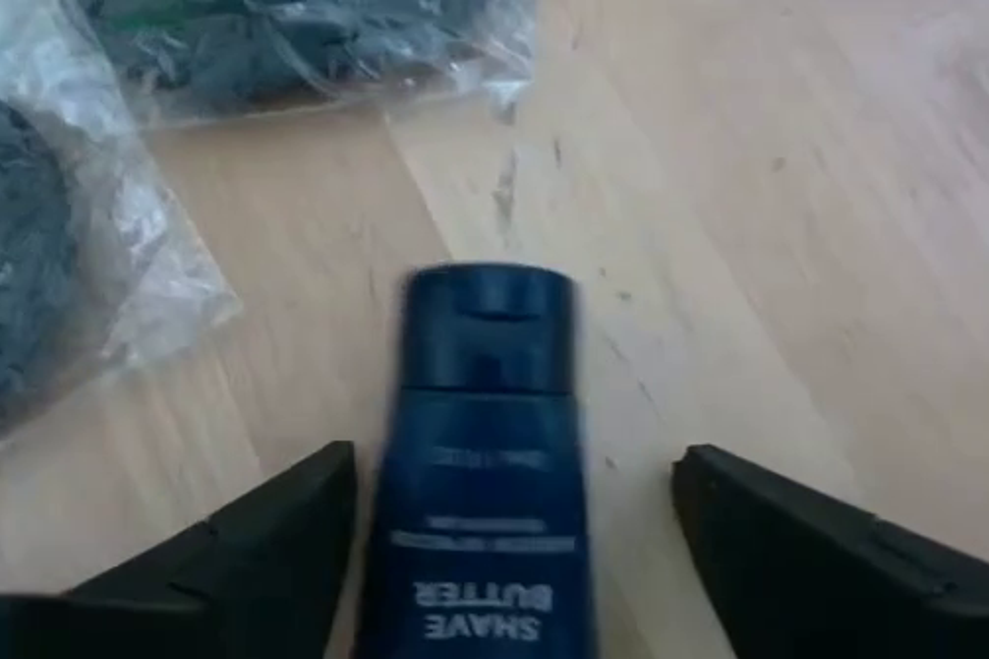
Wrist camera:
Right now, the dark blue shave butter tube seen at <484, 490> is 3 cm from the gripper tips.
